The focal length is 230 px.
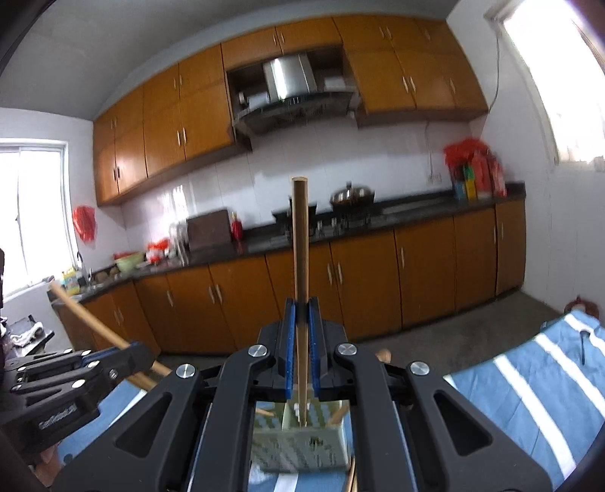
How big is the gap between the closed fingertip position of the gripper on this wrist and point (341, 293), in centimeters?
126.0

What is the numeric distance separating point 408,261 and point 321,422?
1.253 m

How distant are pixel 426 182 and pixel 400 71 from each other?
0.929 m

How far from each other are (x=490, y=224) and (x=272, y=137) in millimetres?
1757

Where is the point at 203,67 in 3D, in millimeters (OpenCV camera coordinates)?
(-776, -1394, 1312)

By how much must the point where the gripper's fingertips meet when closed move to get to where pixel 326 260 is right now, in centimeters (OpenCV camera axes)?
(13.4, 4.7, 118.5)

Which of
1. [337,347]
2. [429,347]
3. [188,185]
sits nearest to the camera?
[337,347]

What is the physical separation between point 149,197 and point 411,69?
8.456 feet

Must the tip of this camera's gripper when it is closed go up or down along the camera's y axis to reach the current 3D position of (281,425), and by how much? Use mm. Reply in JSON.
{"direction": "down", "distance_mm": 142}

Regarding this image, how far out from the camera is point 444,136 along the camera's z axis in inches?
63.26

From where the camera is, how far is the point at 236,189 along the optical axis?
1851mm

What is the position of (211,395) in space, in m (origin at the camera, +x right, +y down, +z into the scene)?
(-0.029, 0.048, 0.060)

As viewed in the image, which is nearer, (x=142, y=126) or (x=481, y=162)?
(x=481, y=162)

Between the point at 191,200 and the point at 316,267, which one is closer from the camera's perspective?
the point at 316,267

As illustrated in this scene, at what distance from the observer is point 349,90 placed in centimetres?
122.1

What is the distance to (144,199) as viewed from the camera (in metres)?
1.952

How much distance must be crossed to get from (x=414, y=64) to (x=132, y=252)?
297.0 cm

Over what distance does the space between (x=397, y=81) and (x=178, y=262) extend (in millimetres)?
2050

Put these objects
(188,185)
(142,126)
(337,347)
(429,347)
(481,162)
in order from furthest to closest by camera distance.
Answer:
(188,185)
(142,126)
(481,162)
(429,347)
(337,347)

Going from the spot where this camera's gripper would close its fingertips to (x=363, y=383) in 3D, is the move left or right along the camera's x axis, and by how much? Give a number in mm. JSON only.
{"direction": "right", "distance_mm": 17}

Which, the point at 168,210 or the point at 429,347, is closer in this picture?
the point at 429,347

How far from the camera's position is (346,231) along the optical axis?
4.249ft

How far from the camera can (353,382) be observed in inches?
2.60

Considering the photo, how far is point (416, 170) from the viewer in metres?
1.693

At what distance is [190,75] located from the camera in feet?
4.359

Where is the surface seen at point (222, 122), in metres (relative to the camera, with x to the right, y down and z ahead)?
(-0.559, -0.859, 1.394)

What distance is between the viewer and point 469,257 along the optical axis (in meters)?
1.230
